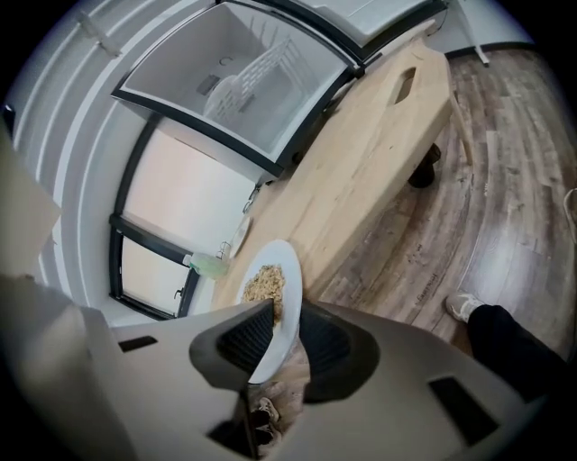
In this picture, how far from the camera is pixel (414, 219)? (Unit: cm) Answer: 60.4 cm
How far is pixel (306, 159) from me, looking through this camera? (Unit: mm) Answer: 241 mm
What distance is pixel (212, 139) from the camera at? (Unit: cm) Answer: 19.6 cm
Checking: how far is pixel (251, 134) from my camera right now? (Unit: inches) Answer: 15.0 in
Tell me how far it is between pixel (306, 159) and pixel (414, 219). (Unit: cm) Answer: 76.8 cm
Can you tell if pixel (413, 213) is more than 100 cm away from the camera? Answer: nope
